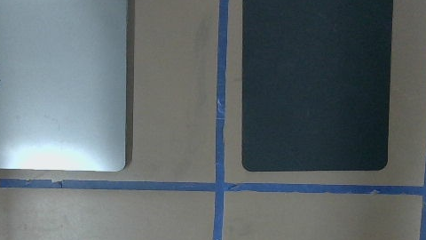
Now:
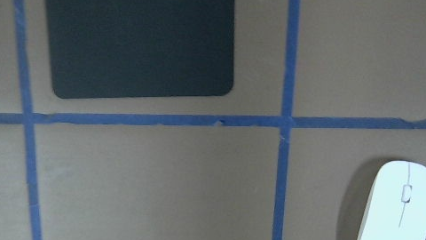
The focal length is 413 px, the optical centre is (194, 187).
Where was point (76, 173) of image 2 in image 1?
[255, 232]
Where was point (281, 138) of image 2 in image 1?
[424, 204]
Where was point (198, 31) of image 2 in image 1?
[361, 121]
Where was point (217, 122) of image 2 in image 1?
[374, 191]
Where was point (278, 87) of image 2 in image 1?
[422, 163]
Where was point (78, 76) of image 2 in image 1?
[264, 154]
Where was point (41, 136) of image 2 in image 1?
[228, 201]
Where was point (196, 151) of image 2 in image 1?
[355, 214]
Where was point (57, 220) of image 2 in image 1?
out of view
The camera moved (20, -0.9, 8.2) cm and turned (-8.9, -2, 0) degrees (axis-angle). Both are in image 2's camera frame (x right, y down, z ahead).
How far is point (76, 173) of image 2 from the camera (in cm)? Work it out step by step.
In image 1: (255, 232)
Lens distortion: small
Without the rotation = (255, 232) rotated by (8.9, 2, 0) degrees = (270, 168)
Parallax in x = 270 − 76 = 194 px
Pixels from centre = 270 − 194 = 76 px
Depth = (focal length × move right − pixels from centre × move ahead) ÷ parallax = (413 × 20 − 76 × 8.2) ÷ 194 = (8260 − 623.2) ÷ 194 = 7636.8 ÷ 194 = 39.4 cm
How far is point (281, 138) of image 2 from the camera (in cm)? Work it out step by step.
In image 1: (424, 204)
Lens distortion: small
Without the rotation = (424, 204) rotated by (8.9, 2, 0) degrees = (445, 139)
Parallax in x = 445 − 281 = 164 px
Pixels from centre = 445 − 194 = 251 px
Depth = (focal length × move right − pixels from centre × move ahead) ÷ parallax = (413 × 20 − 251 × 8.2) ÷ 164 = (8260 − 2058.2) ÷ 164 = 6201.8 ÷ 164 = 37.8 cm
